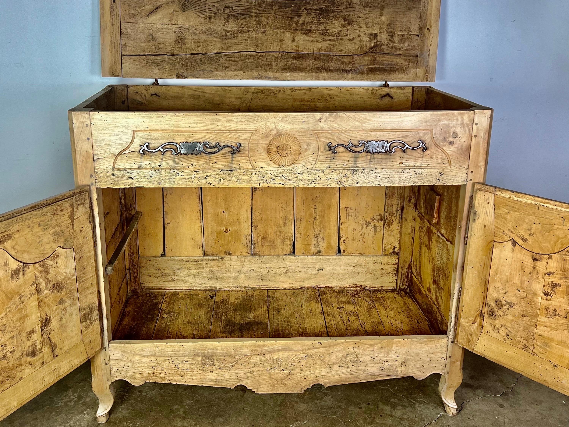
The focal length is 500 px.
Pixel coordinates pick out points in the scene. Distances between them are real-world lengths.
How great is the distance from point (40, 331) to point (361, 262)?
1.28m

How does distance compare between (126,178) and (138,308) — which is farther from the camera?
(138,308)

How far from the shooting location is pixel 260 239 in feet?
6.90

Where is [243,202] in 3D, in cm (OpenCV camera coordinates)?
(-17, -5, 205)

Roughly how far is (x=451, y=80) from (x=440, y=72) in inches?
2.4

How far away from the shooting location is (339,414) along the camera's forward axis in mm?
1754

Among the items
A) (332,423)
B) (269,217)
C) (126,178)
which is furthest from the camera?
(269,217)

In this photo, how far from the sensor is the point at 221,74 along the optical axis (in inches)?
75.3

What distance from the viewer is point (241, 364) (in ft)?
5.36

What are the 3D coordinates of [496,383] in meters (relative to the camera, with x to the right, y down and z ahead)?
(0.80, 0.64, 1.96)

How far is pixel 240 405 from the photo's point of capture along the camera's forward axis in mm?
1785

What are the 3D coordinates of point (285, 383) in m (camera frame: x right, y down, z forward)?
(0.00, 0.56, 1.67)

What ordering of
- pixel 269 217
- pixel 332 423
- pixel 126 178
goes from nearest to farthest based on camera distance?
pixel 126 178 < pixel 332 423 < pixel 269 217

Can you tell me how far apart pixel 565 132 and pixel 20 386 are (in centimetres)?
225

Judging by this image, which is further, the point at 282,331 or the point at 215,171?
the point at 282,331

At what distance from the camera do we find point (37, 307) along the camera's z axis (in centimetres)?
130

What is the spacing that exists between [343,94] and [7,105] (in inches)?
53.3

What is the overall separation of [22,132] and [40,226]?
3.00ft

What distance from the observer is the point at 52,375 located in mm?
1398

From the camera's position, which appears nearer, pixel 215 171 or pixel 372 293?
pixel 215 171

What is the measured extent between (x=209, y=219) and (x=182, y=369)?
0.65m

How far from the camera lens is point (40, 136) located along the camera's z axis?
199cm

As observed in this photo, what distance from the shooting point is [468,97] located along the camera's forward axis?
6.91 feet
